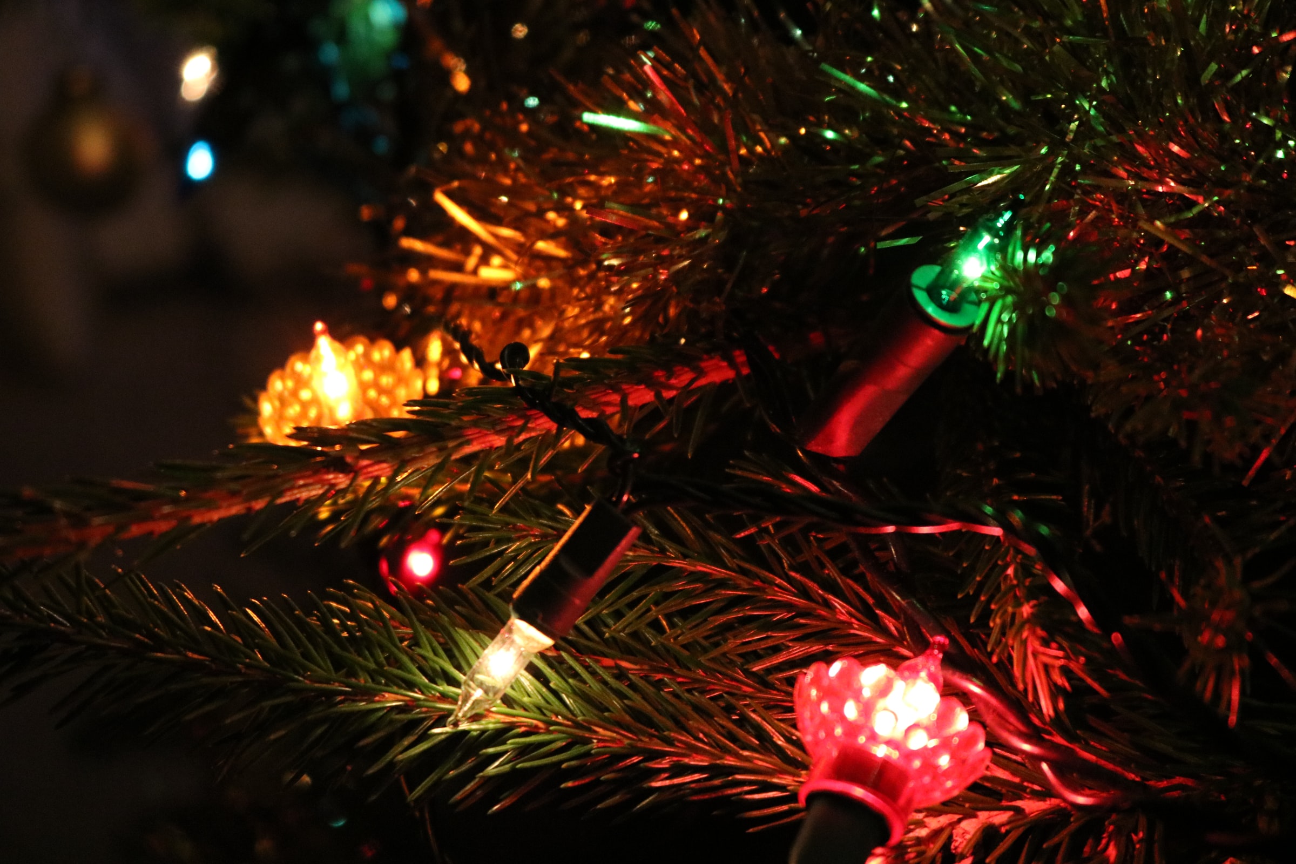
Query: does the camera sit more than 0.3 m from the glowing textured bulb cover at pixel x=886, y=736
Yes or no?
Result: No
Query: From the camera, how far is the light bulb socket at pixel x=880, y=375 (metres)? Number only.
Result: 0.201
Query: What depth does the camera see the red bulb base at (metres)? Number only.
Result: 0.182
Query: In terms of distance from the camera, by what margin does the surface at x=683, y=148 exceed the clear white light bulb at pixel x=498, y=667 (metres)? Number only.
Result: 0.038
